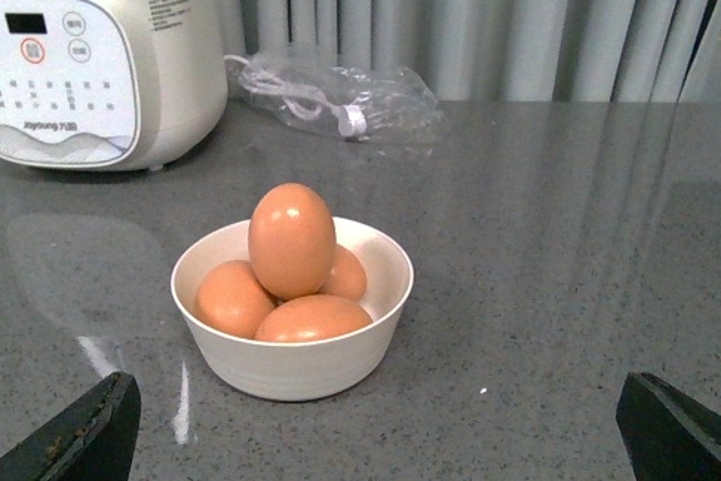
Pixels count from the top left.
Operator: Is the bowl at <290, 365> leftward or rightward of the gripper?
Robot: Left
Operator: Along the gripper's pointing direction, would the bowl at <290, 365> lie beyond a 64 millimeters advance? Return a boolean.
Robot: True
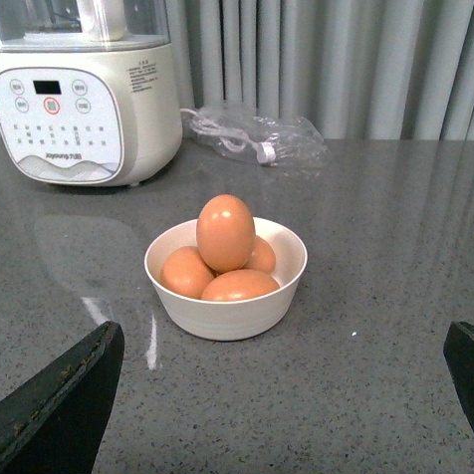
Operator: Is the egg at <225, 232> leftward or rightward of the gripper?
Robot: Left
Operator: Along the gripper's pointing direction, would the egg at <225, 232> lie beyond a 100 millimeters advance? Return a boolean.
Robot: True
